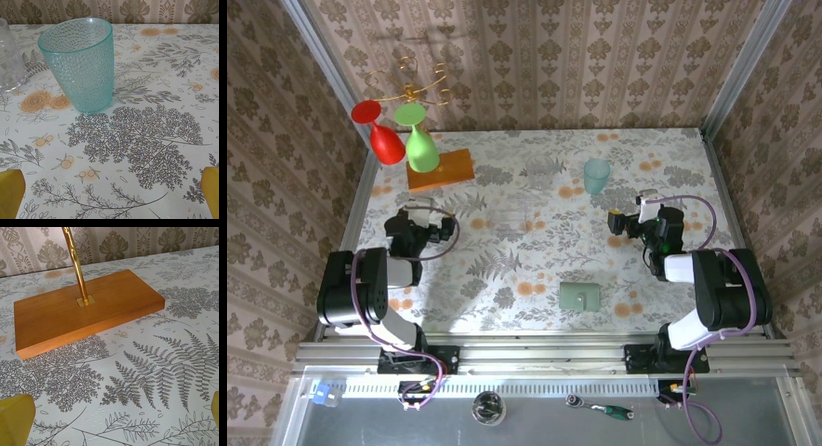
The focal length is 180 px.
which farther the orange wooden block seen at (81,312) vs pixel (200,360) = orange wooden block seen at (81,312)
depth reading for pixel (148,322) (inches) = 9.9
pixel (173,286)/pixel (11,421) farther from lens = pixel (173,286)
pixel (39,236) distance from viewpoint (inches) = 15.1
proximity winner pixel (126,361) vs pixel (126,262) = pixel (126,361)
